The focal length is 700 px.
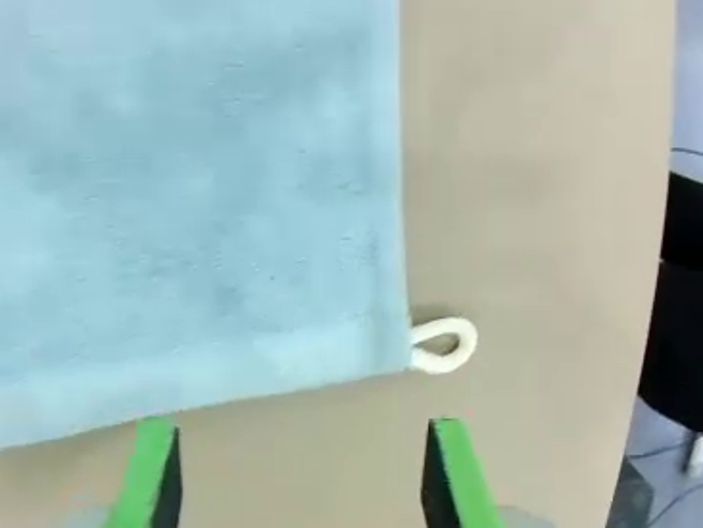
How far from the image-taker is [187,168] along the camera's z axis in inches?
8.21

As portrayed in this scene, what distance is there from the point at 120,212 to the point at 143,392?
62 mm

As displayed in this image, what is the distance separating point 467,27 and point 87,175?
0.14 meters

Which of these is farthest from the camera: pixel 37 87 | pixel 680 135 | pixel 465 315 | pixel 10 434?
pixel 680 135

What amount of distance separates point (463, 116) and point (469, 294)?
0.07 metres

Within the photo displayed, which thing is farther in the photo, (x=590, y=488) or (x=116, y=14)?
(x=590, y=488)

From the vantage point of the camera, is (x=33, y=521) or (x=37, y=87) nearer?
(x=37, y=87)

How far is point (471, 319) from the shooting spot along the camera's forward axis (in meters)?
0.26

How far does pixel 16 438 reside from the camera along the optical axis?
0.21 metres

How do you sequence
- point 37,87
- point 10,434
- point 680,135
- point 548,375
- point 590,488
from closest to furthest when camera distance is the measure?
point 37,87 < point 10,434 < point 548,375 < point 590,488 < point 680,135

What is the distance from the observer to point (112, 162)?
20.0cm

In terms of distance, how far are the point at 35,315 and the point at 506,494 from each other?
8.30 inches

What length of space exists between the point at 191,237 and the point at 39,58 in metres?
0.07

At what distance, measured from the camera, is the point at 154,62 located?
0.20 metres

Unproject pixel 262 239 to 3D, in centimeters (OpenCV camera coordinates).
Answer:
(-2.9, -0.8, 22.3)

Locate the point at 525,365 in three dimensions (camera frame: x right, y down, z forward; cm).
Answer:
(7.2, 4.1, 27.8)

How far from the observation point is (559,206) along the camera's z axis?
26.3 cm

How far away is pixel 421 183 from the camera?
0.24m

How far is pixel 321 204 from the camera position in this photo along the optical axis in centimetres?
22.7

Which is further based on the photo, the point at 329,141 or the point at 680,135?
the point at 680,135

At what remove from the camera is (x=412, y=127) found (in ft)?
0.76

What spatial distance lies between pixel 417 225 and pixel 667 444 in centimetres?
169.9

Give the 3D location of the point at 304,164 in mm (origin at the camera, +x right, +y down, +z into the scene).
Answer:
(-15, -32, 222)
